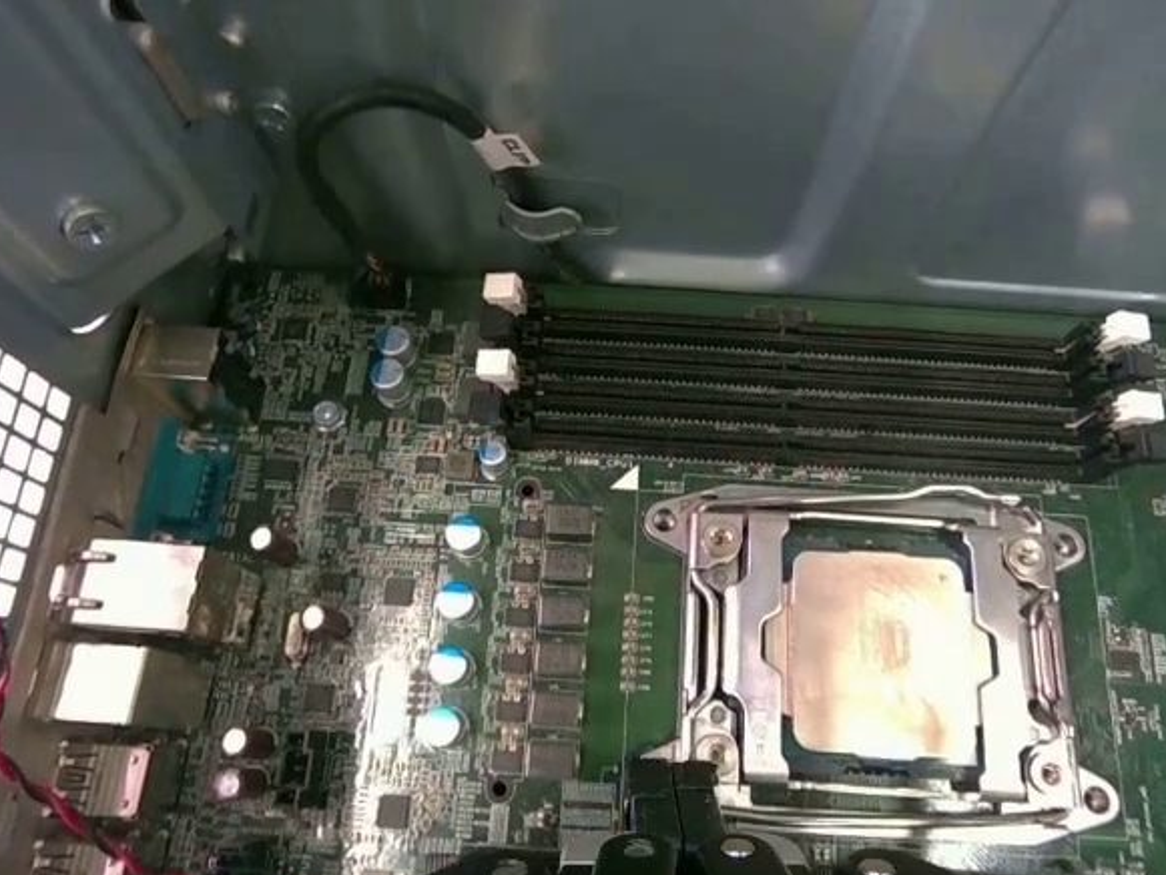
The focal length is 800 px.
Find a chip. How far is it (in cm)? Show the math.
Position in the image: (564, 611)
Edges: (538, 612), (589, 612)
Size in the image = 589 - 538 = 51 px
Actual size ≈ 1.1 cm
Depth = focal length * actual size / size in the image = 800 * 1.1 / 51 = 17.3 cm
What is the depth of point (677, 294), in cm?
20.4
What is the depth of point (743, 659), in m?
0.170
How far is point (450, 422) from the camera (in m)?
0.192
